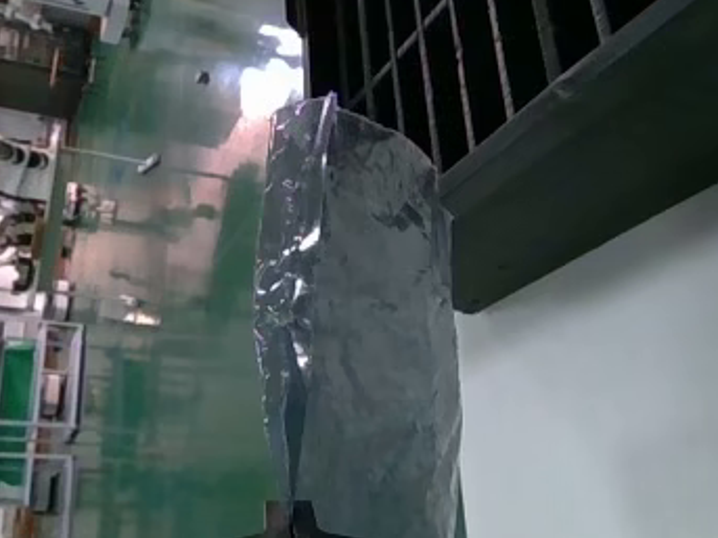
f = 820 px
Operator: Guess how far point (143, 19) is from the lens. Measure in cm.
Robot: Estimated at 622.4 centimetres.
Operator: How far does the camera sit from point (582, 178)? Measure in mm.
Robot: Its depth is about 495 millimetres.
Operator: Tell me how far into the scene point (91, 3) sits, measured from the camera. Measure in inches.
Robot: Estimated at 234.8 inches.
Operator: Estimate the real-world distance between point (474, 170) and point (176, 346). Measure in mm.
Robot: Just about 3944 millimetres.
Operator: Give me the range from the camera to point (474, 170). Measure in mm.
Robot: 487 millimetres or so.
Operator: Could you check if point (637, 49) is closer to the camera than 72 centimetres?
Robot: Yes
